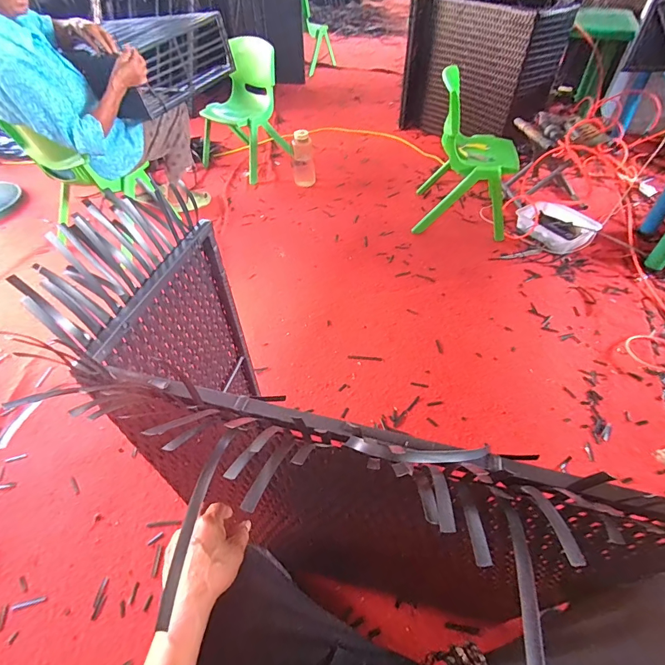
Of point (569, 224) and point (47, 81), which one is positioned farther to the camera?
point (569, 224)

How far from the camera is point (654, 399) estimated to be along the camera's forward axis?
1068mm

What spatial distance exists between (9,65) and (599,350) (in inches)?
75.20

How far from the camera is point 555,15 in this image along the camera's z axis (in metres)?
1.87

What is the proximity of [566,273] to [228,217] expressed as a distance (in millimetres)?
1475

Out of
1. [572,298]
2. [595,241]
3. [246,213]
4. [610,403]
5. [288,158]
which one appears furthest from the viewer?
[288,158]

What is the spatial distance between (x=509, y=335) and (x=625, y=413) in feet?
1.25

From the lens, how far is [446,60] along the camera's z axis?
7.680 feet

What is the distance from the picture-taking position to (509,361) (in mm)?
1183

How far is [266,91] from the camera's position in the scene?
6.641 ft

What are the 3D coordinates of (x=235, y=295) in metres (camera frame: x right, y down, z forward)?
(-0.351, -0.135, 1.393)

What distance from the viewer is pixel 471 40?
84.75 inches

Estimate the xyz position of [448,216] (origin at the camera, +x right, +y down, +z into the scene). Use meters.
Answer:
(0.545, -0.544, 1.791)

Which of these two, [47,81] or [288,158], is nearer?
[47,81]

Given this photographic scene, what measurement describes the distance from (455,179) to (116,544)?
2.11 meters

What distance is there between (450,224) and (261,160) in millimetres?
1178

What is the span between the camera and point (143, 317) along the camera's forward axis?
0.49 m

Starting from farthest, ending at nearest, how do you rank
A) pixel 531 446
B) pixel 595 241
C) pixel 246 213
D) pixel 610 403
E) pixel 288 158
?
pixel 288 158 → pixel 246 213 → pixel 595 241 → pixel 610 403 → pixel 531 446

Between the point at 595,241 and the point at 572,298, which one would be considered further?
the point at 595,241

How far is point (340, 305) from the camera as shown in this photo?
1.37 metres

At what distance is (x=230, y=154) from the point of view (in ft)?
7.82

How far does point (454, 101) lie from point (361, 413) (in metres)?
1.18

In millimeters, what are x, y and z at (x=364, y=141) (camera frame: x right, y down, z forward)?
(203, -1220, 2458)
